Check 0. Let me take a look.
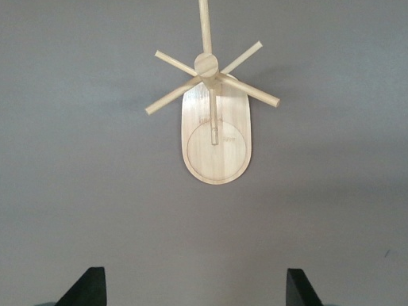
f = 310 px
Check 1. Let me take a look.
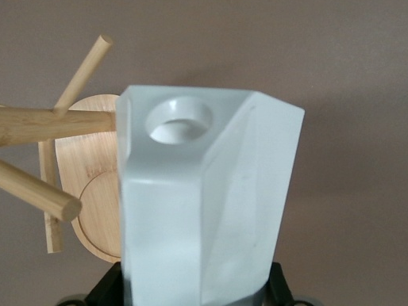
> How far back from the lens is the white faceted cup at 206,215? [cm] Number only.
9.4
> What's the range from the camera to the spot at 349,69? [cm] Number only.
37.7
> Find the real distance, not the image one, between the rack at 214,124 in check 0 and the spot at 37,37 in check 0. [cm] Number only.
38.4
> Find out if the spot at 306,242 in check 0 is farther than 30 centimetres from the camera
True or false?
True
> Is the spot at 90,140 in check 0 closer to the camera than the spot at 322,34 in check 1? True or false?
False
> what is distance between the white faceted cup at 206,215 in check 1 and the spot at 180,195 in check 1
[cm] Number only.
1.2
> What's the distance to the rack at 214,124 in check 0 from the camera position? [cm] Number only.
60.4
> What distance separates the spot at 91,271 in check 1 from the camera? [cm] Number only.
41.2
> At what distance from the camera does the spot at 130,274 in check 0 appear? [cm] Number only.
66.6
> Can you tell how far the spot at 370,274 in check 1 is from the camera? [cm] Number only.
40.8
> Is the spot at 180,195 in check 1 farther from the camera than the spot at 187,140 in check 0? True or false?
False
